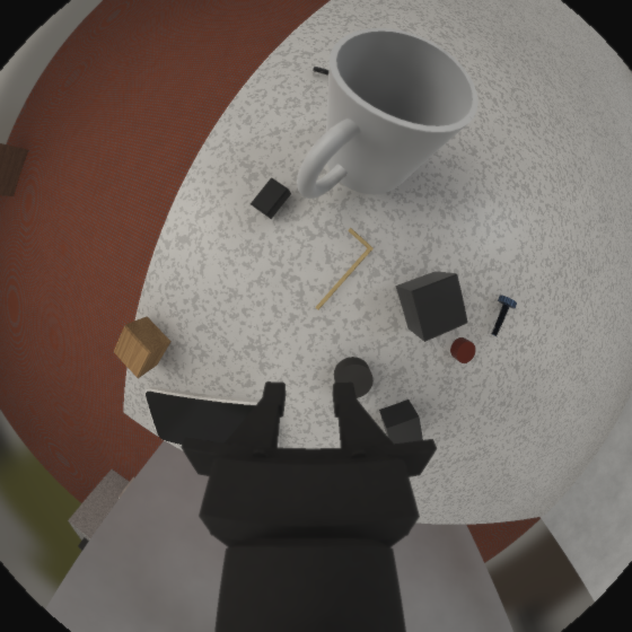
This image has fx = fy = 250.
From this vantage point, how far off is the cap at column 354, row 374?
about 18.9 centimetres
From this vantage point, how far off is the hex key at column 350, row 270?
about 18.5 centimetres
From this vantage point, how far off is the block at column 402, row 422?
about 18.4 centimetres
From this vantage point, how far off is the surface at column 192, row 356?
about 20.6 centimetres
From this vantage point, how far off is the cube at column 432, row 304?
about 15.5 centimetres
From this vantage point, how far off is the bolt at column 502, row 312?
about 18.1 centimetres
